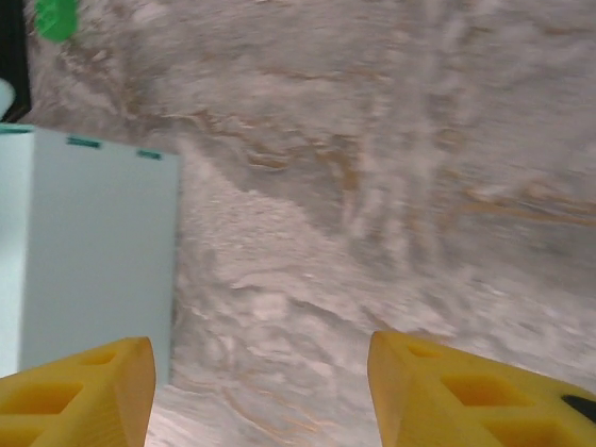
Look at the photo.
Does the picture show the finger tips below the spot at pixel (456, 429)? no
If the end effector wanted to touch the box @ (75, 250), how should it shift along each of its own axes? 3.7 in left, 1.7 in down and 4.4 in forward
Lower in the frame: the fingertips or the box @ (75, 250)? the fingertips
